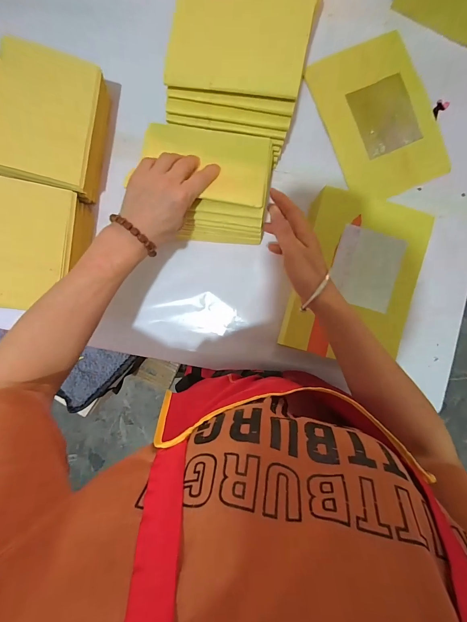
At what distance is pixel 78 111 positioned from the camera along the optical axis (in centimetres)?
39.9

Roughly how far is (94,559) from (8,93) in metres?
0.51

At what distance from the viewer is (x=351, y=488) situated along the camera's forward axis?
17.8 centimetres

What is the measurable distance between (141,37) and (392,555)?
699 mm

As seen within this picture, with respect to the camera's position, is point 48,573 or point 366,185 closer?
point 48,573

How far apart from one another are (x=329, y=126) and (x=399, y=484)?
0.48 metres

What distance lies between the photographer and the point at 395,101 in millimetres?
448

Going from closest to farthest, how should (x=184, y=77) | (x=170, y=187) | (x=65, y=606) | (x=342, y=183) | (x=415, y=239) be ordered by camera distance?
(x=65, y=606)
(x=170, y=187)
(x=184, y=77)
(x=415, y=239)
(x=342, y=183)

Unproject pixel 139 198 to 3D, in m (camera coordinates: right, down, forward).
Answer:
(-0.100, -0.120, 0.312)

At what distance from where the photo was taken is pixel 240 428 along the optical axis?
0.659 ft

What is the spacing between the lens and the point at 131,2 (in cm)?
45.9

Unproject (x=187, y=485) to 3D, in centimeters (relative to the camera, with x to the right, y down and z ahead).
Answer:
(-2.8, 10.6, 17.7)

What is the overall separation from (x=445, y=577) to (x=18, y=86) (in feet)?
2.02

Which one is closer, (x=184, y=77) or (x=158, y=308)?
(x=184, y=77)

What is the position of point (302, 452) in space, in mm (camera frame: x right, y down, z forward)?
(47, 96, 198)

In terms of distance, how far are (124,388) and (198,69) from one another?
1325 millimetres

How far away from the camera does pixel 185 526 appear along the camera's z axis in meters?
0.16

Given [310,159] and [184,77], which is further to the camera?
[310,159]

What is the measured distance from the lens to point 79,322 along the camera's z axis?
0.30 meters

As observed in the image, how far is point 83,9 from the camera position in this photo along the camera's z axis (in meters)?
0.46

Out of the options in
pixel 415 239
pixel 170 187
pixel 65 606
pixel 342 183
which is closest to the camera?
pixel 65 606

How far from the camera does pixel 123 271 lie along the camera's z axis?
12.35 inches

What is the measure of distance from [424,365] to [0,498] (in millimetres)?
539
